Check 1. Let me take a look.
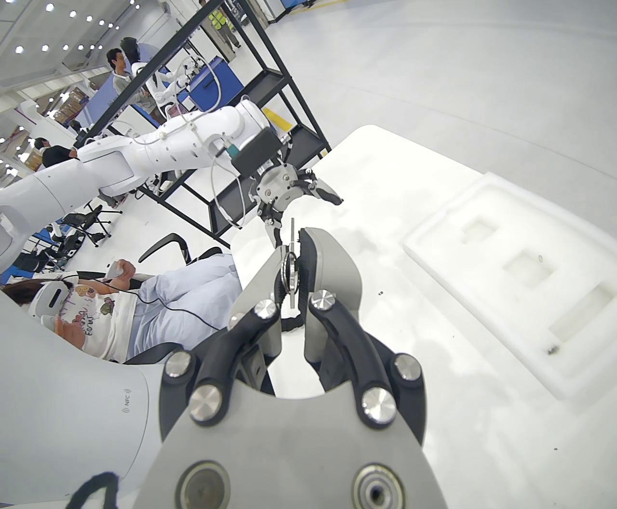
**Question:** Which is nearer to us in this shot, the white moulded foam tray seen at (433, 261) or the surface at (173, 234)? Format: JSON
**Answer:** {"value": "white moulded foam tray seen at (433, 261)"}

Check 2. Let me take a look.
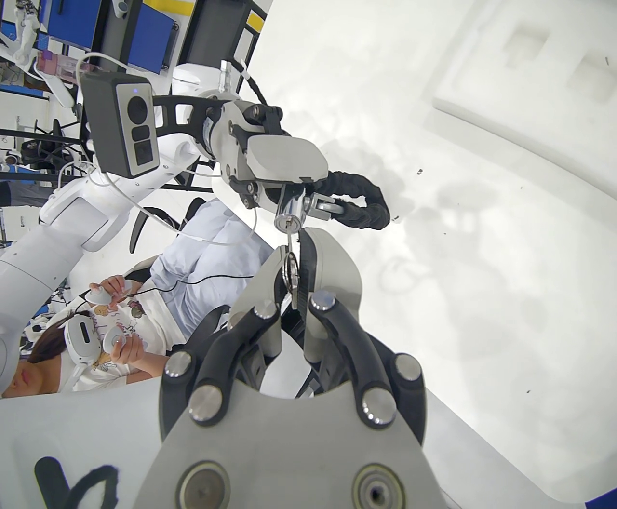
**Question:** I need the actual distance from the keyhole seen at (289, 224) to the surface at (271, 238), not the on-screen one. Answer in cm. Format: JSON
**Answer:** {"value_cm": 40.7}

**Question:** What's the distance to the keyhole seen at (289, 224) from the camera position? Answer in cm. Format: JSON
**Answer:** {"value_cm": 15.4}

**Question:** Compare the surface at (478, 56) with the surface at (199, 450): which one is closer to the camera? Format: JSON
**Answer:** {"value": "surface at (199, 450)"}

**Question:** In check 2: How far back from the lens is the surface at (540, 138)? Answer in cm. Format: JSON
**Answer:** {"value_cm": 25.9}

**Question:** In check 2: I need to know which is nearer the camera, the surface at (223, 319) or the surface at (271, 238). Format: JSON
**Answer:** {"value": "surface at (271, 238)"}

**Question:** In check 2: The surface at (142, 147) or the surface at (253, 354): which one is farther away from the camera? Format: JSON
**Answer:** {"value": "surface at (142, 147)"}

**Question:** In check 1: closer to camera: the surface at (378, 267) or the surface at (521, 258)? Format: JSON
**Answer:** {"value": "surface at (521, 258)"}

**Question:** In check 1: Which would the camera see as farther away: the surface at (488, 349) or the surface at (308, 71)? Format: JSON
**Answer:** {"value": "surface at (308, 71)"}

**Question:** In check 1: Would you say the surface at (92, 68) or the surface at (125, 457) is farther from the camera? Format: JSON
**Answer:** {"value": "surface at (92, 68)"}

